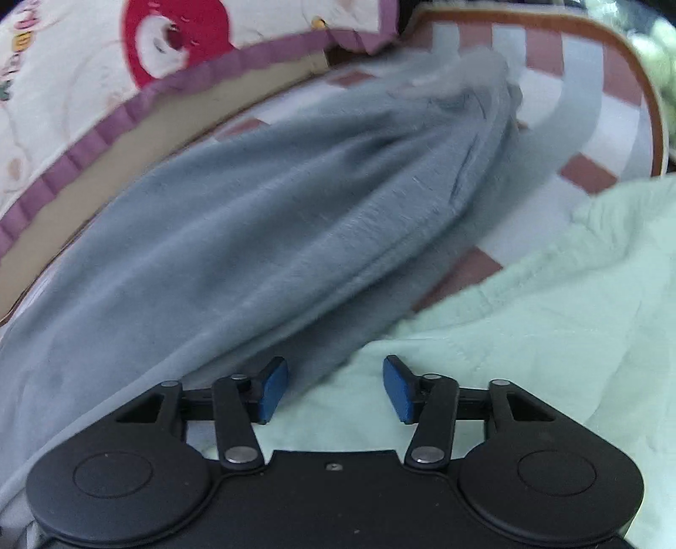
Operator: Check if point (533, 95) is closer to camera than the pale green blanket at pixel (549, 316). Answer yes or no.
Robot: no
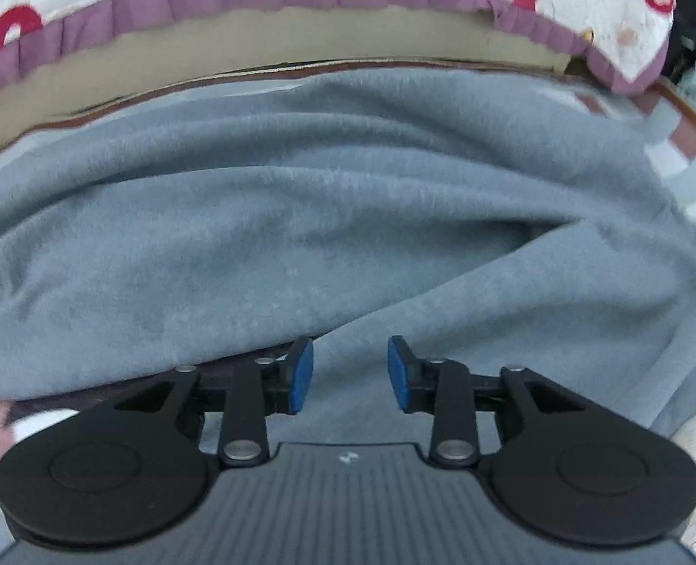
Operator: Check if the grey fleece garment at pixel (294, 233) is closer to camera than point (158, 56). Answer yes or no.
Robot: yes
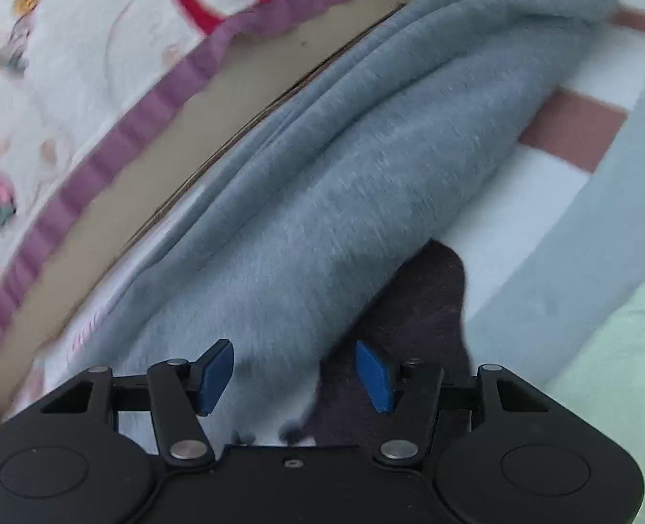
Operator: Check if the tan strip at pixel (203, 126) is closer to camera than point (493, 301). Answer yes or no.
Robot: no
